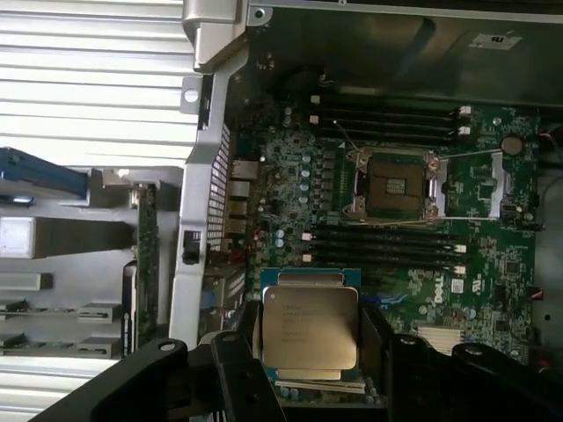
How far back from the lens is the cpu at (310,326) (cm)? Leave out the unit.
13.6
Give me the difference in range between the surface at (107,113) and the surface at (362,40), the first being farther. [cm] Leave out the unit.
13.8
Tell me the distance between the camera and the surface at (266,191). [cm] Leave out the unit.
35.5
Of the surface at (23,360) and the surface at (192,220), is the latter farther from the camera? Return a boolean.
False
